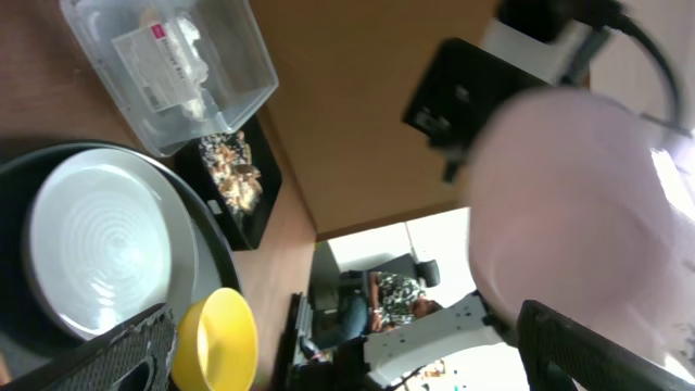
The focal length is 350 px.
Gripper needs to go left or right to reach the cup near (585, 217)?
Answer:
Right
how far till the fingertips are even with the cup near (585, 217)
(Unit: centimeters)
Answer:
About 2.8 centimeters
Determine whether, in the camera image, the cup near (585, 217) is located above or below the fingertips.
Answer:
Above
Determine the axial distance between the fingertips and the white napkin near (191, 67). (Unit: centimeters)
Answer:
About 32.5 centimeters
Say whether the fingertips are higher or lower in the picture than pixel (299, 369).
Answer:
Higher
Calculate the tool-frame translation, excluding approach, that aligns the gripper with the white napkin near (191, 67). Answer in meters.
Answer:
Left: 0.167 meters / up: 0.031 meters
